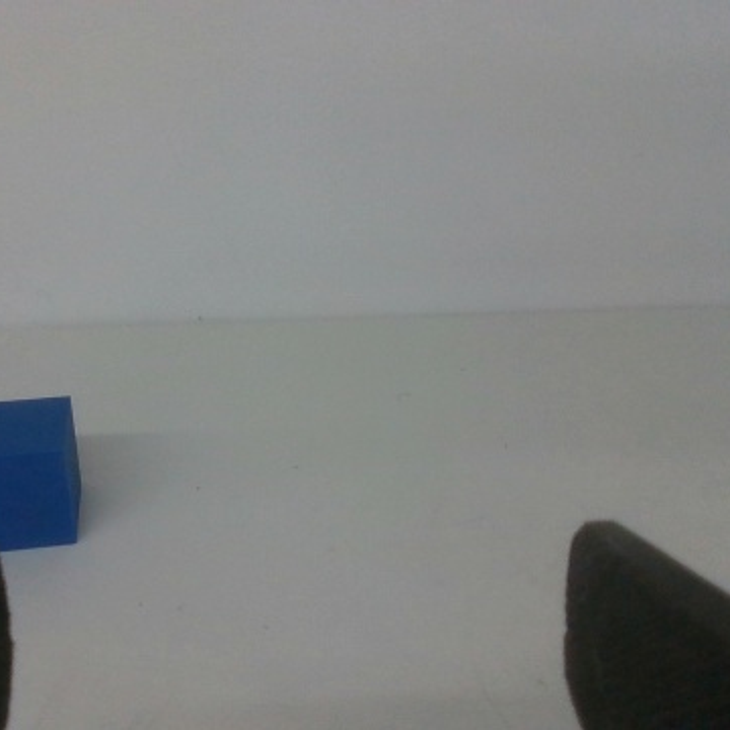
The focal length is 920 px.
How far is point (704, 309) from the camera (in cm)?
64.5
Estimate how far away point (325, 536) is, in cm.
42.6
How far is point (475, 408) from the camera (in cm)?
53.0
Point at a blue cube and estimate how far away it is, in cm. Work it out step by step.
Location: (15, 473)
Endpoints: (6, 403), (18, 548)
Size in pixels = sqrt((18 - 6)^2 + (548 - 403)^2) = 145 px
Physical size ≈ 6.8 cm
Depth = focal length * physical size / size in pixels = 920 * 6.8 / 145 = 43.1 cm
